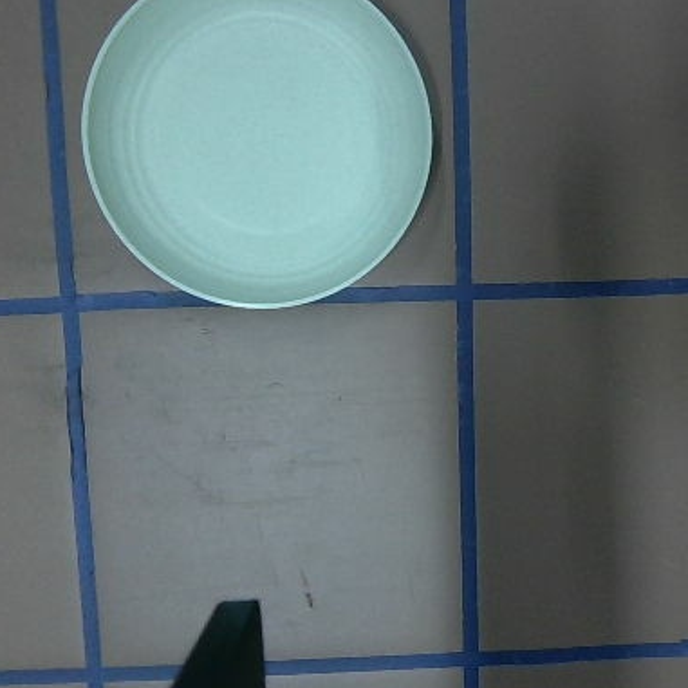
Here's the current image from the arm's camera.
Input: what move, relative to the hand itself, reaches the green plate @ x=255, y=111
I need it in centimetres. Round it.
Output: 13 centimeters to the left, 14 centimeters up, 36 centimeters forward
